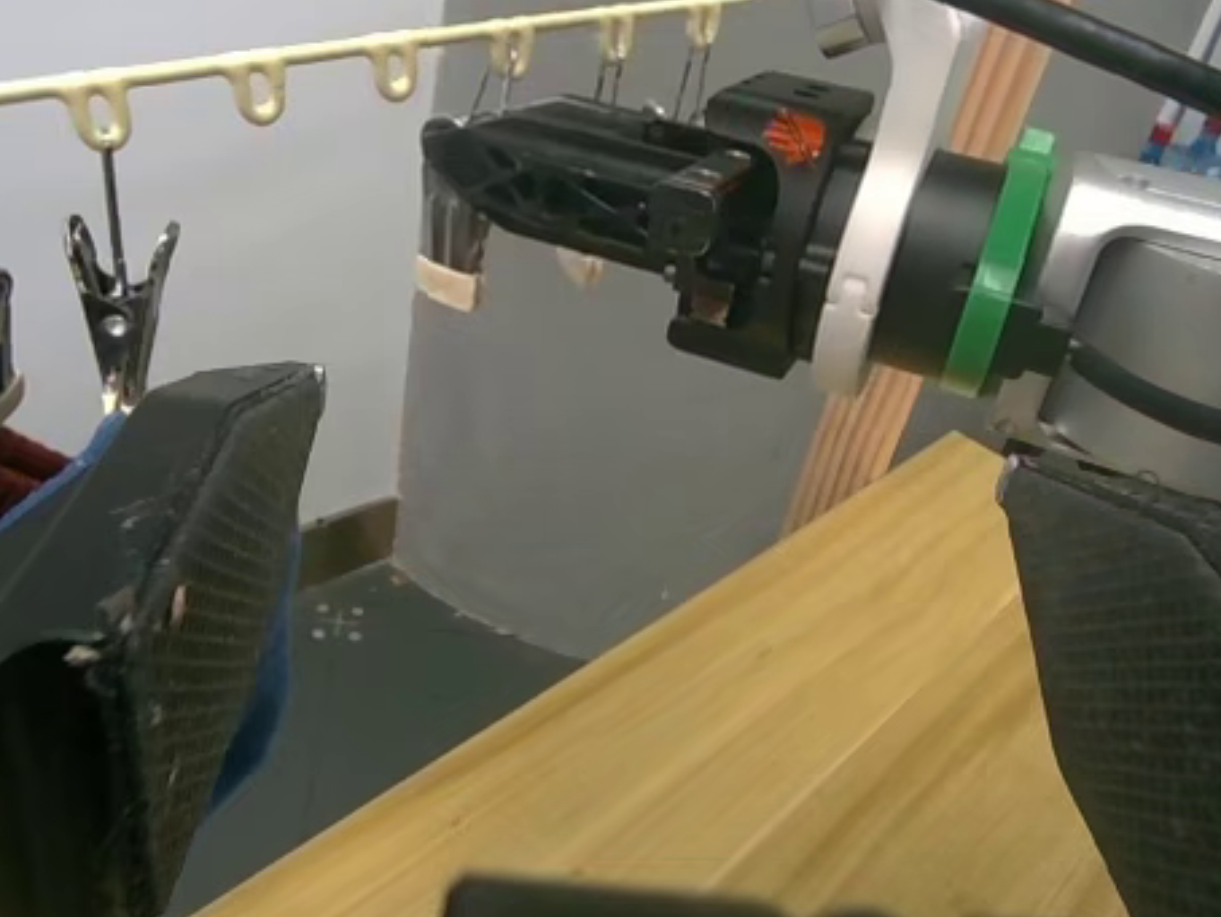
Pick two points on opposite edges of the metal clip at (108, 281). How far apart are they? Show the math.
Physical size ≈ 2.1 cm
Edges: (73, 274), (160, 293)
Size in the image = √((160 − 73)² + (293 − 274)²) = 89 px
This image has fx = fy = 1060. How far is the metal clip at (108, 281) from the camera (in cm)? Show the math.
Distance from the camera = focal length × physical size / size in the image = 1060 × 2.1 / 89 = 25.0 cm
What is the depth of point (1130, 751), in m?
0.08
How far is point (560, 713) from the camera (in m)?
0.41
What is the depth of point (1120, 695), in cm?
8.4
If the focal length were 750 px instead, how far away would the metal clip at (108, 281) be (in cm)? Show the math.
Distance from the camera = focal length × physical size / size in the image = 750 × 2.1 / 89 = 17.7 cm
